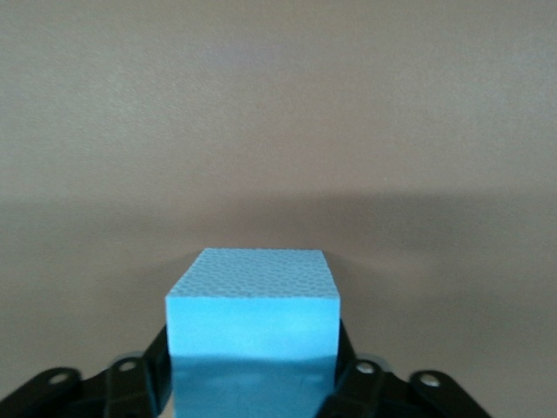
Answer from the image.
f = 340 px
[request] In this image, is the blue block seen at x=253, y=326 over 2 in away from the camera? Yes or no?
[reply] yes
[request] What's the depth to point x=279, y=24 (inches)? No need to be exact. Number only.
[reply] 6
[request] farther from camera: point x=496, y=334 than point x=269, y=388? Yes or no?
[reply] yes
